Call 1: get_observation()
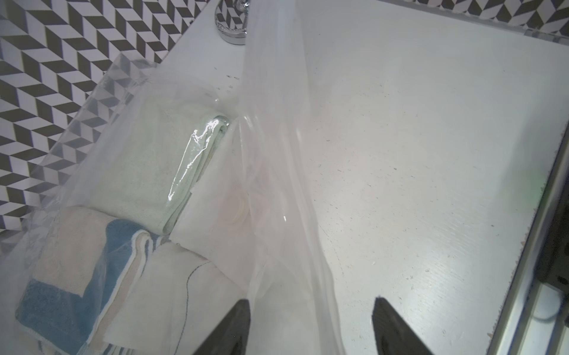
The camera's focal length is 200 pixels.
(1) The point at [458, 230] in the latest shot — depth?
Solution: 24.8 cm.
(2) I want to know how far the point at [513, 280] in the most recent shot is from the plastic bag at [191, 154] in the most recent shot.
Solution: 46.1 cm.
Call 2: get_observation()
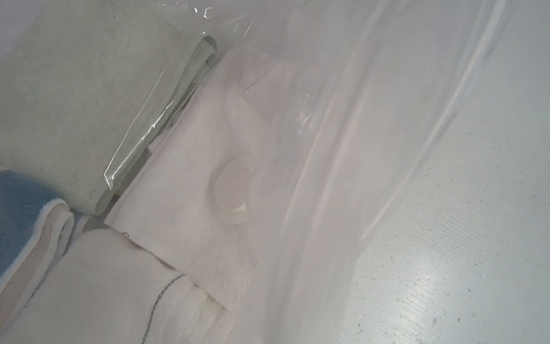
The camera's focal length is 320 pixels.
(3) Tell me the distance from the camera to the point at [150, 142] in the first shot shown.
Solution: 36.3 cm.
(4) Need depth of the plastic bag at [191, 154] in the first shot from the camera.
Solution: 33.6 cm.
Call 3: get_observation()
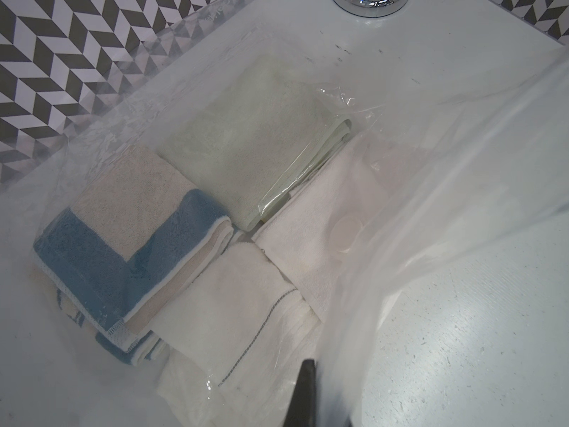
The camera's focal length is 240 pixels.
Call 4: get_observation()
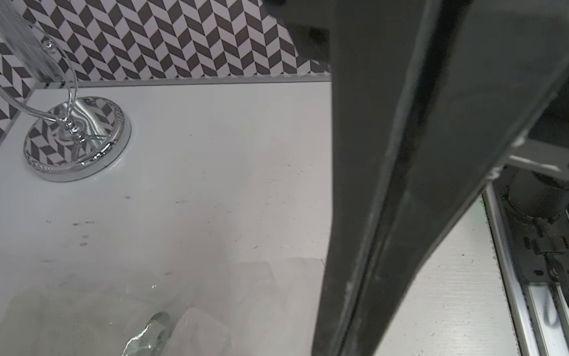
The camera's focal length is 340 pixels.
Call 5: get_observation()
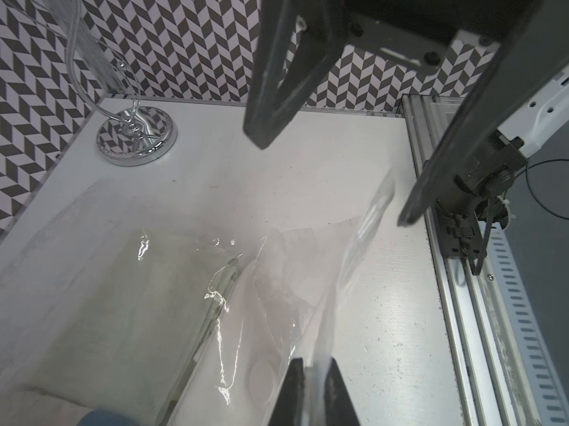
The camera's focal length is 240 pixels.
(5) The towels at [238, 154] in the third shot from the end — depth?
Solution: 32.9 cm.
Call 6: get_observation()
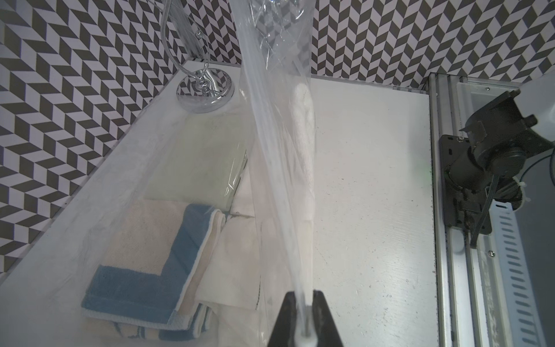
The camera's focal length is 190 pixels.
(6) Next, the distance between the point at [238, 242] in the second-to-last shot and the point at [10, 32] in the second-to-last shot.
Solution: 51.0 cm.
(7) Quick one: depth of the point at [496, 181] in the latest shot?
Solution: 25.4 cm.
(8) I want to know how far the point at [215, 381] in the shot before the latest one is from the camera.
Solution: 28.5 cm.
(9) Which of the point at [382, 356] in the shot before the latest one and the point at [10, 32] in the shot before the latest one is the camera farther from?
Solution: The point at [10, 32] in the shot before the latest one.
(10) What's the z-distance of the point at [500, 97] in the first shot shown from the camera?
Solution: 28.3 cm.
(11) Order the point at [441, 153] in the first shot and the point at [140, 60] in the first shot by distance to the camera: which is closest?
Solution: The point at [441, 153] in the first shot.
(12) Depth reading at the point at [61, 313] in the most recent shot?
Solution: 29.5 cm.
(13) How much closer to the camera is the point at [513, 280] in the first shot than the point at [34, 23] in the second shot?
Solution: 9.1 cm.
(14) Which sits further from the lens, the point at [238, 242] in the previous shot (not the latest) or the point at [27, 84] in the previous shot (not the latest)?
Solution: The point at [27, 84] in the previous shot (not the latest).
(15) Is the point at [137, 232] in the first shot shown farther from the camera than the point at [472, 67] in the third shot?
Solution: No.
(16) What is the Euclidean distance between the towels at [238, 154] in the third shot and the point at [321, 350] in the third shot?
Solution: 24.9 cm.
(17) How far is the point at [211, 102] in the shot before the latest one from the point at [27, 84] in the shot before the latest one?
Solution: 31.9 cm.
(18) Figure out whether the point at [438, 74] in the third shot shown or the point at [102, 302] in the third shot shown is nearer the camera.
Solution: The point at [102, 302] in the third shot shown.
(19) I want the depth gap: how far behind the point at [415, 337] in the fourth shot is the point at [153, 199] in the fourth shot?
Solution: 12.9 cm.
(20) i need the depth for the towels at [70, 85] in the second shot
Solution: 29.3 cm.
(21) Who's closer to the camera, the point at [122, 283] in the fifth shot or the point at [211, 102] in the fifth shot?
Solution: The point at [122, 283] in the fifth shot.
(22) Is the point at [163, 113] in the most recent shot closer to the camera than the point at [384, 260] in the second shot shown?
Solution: No.
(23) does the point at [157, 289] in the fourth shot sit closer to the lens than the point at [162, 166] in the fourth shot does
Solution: Yes.
